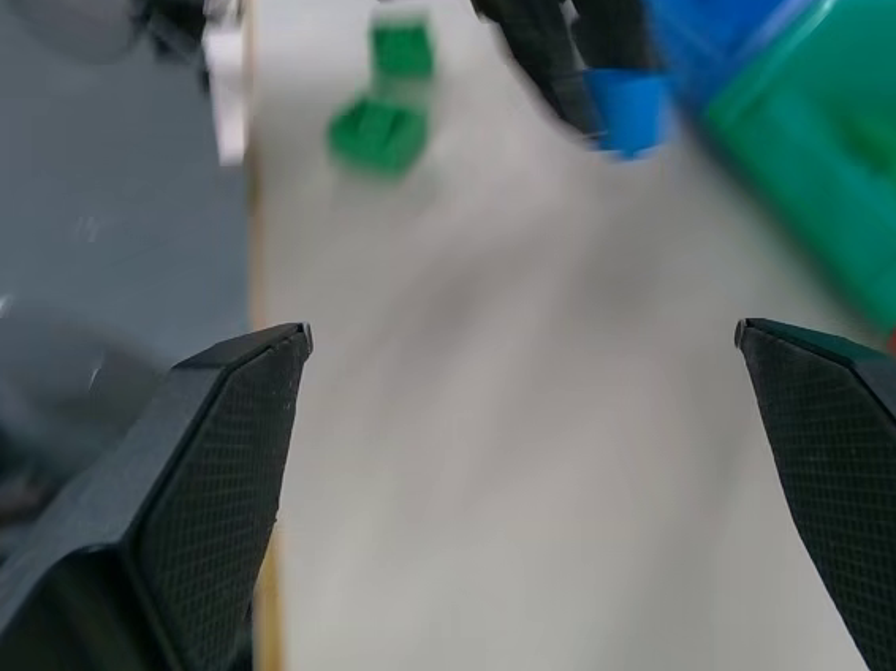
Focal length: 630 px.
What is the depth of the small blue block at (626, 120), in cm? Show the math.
Real size: about 2.5 cm
Edges: (626, 72), (626, 159)
Size in the image = 159 - 72 = 87 px
Distance = focal length * real size / size in the image = 630 * 2.5 / 87 = 18.1 cm
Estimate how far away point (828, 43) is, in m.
0.248
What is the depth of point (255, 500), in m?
0.078
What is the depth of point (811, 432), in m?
0.082
